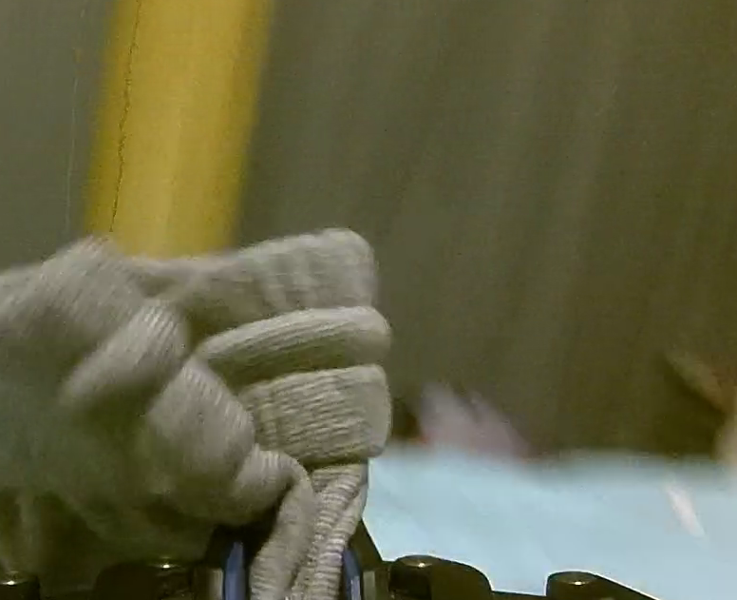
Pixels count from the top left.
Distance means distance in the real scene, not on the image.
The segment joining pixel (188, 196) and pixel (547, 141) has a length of 0.65 m.
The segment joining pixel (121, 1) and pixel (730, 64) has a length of 1.22 m.
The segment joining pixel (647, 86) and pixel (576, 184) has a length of 0.26 m.
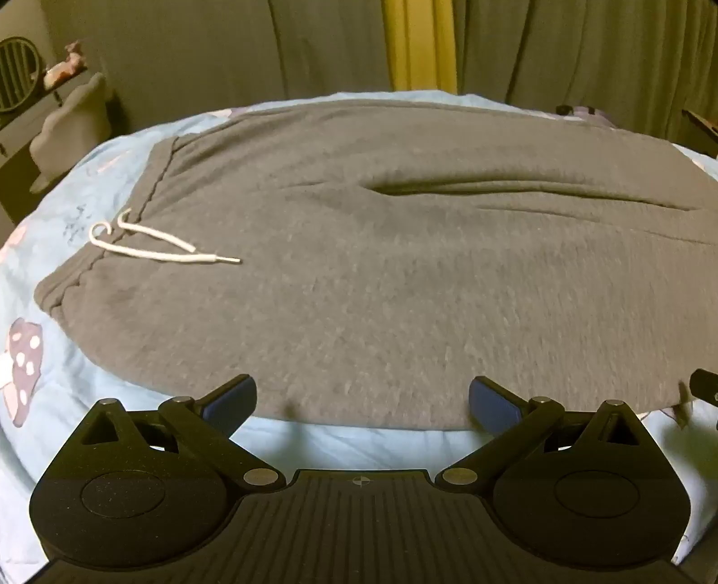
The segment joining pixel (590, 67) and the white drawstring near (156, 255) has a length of 1.38 m.
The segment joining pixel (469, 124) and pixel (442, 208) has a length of 0.20 m.
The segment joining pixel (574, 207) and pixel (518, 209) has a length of 0.07 m.
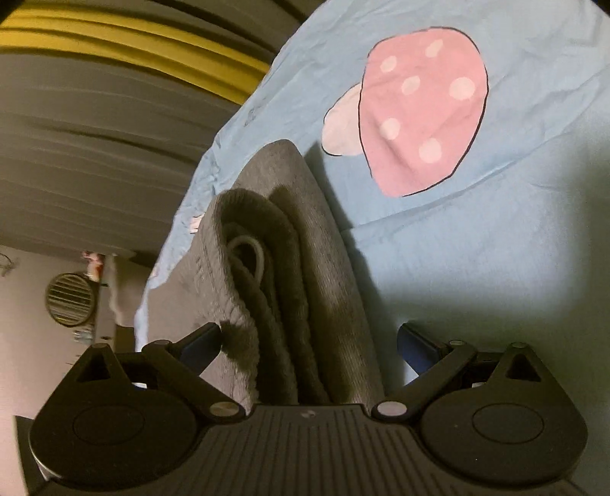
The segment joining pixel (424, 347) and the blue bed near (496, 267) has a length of 0.04 m.
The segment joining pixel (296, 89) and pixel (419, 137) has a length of 0.19 m.
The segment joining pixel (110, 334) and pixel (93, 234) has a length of 0.64 m.
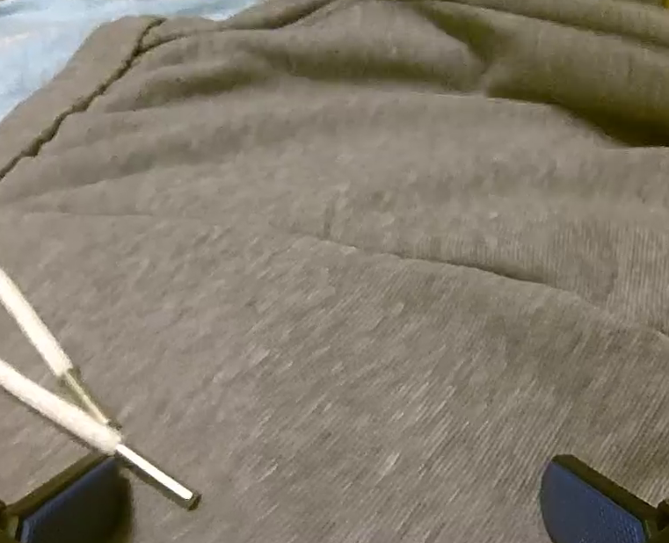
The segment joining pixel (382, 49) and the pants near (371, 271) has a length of 0.18 m.
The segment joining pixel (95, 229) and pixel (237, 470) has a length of 0.10 m.
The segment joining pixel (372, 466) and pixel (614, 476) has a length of 0.05 m.
